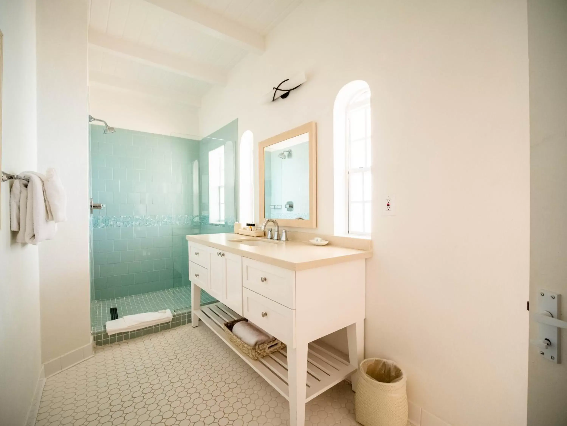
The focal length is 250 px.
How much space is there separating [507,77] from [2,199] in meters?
2.25

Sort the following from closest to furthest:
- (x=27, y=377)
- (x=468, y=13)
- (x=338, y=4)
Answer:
1. (x=468, y=13)
2. (x=27, y=377)
3. (x=338, y=4)

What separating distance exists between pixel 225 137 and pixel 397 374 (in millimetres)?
2961

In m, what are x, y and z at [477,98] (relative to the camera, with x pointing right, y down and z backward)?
(0.88, -0.52, -1.16)

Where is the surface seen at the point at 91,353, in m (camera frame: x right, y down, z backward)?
(-1.57, 1.15, -2.09)

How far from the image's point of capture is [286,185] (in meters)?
2.33

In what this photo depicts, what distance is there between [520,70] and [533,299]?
981mm

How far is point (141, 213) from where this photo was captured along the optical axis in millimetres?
3453

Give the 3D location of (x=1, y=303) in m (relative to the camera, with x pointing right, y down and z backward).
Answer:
(-1.11, 0.35, -1.00)

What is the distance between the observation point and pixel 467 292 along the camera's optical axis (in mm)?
1205

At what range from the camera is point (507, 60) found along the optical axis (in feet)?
3.53

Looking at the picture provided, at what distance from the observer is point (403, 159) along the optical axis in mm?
1444

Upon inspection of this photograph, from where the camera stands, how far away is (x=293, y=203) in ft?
7.38

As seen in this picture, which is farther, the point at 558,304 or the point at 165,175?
the point at 165,175

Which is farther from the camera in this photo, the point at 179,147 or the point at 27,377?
the point at 179,147

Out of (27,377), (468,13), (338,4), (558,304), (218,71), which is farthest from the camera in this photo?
(218,71)

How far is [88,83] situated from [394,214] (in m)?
3.74

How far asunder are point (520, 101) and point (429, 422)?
5.20 ft

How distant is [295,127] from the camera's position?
2.18 metres

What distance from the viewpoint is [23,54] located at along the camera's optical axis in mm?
1439

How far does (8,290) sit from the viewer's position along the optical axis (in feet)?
3.63

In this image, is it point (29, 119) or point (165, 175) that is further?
point (165, 175)

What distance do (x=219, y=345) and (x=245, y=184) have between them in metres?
1.70
